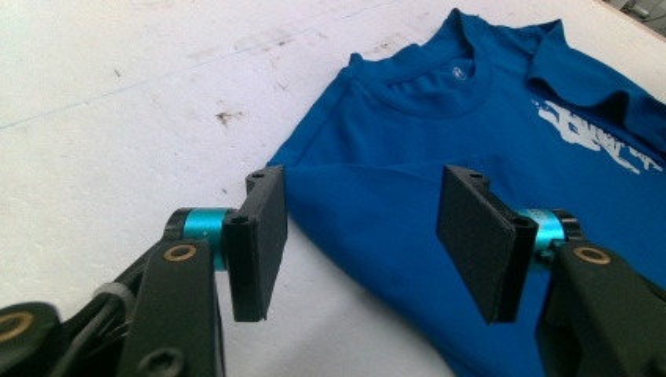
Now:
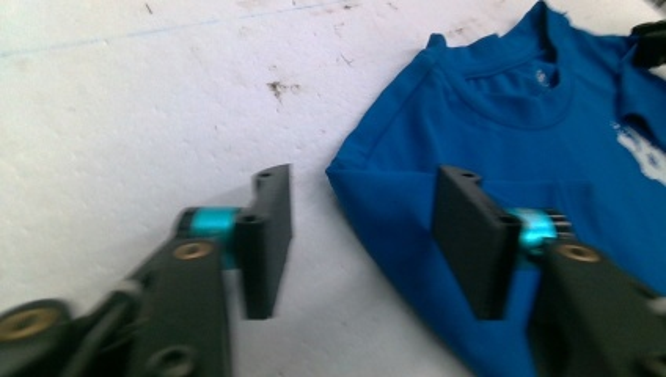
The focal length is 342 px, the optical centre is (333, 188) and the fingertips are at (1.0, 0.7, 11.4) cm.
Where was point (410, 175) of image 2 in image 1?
[336, 166]
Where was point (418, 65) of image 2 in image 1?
[340, 80]
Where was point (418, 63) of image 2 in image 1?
[340, 79]
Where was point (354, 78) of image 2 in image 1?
[289, 99]
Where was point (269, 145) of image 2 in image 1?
[219, 161]
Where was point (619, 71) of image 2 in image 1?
[534, 55]
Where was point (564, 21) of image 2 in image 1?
[481, 21]
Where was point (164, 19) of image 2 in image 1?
[129, 79]
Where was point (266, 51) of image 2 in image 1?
[213, 90]
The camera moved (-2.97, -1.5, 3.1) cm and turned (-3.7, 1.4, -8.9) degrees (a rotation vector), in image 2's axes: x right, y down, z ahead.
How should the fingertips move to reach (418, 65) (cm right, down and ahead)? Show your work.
In image 1: (340, 80)
Lens distortion: small
Corrected for the turn = (340, 80) rotated by (3.7, -1.4, 8.9) degrees = (350, 57)
Disparity in x = 350 − 418 = -68 px
Pixels from centre = 350 − 333 = 17 px
Depth = (focal length × move right − pixels from centre × move ahead) / disparity = (342 × (-2.97) − 17 × 3.1) / (-68) = (-1015.74 − 52.7) / (-68) = -1068.44 / (-68) = 15.7 cm
Right of the camera = (x − centre x) × depth / focal length = (418 − 333) × 15.7 / 342 = 3.9 cm
Down from the camera = (y − centre y) × depth / focal length = (65 − 188) × 15.7 / 342 = -5.6 cm
From the fingertips = (right, down, depth) − fingertips = (3.9, -5.6, 15.7) − (1.0, 0.7, 11.4) = (2.9, -6.3, 4.3) cm
Between the fingers? no
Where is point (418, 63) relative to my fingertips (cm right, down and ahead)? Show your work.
In image 1: (340, 79)
Lens distortion: small
Corrected for the turn = (340, 79) rotated by (3.7, -1.4, 8.9) degrees = (351, 56)
Disparity in x = 351 − 418 = -67 px
Pixels from centre = 351 − 333 = 18 px
Depth = (focal length × move right − pixels from centre × move ahead) / disparity = (342 × (-2.97) − 18 × 3.1) / (-67) = (-1015.74 − 55.8) / (-67) = -1071.54 / (-67) = 16.0 cm
Right of the camera = (x − centre x) × depth / focal length = (418 − 333) × 16.0 / 342 = 4.0 cm
Down from the camera = (y − centre y) × depth / focal length = (63 − 188) × 16.0 / 342 = -5.8 cm
From the fingertips = (right, down, depth) − fingertips = (4.0, -5.8, 16.0) − (1.0, 0.7, 11.4) = (3.0, -6.5, 4.6) cm
Between the fingers? no
